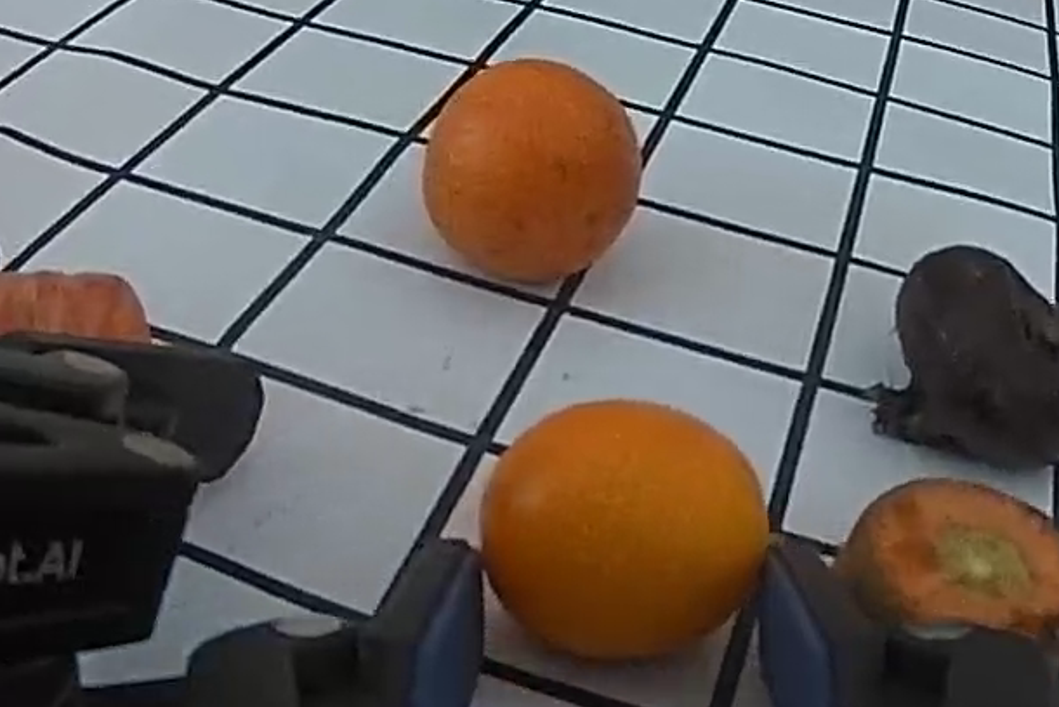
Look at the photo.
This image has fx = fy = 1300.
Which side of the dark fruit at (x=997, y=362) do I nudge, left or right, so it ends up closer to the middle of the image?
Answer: Right
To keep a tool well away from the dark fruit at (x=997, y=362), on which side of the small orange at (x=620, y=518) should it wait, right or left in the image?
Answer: Left
